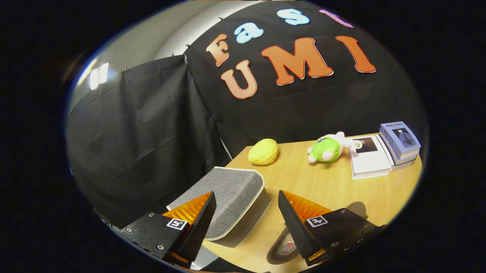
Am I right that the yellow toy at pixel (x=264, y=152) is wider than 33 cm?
No
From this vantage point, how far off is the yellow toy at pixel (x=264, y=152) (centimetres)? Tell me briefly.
The depth is 60.6 cm.
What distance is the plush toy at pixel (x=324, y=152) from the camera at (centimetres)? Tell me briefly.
Its depth is about 39.9 cm.
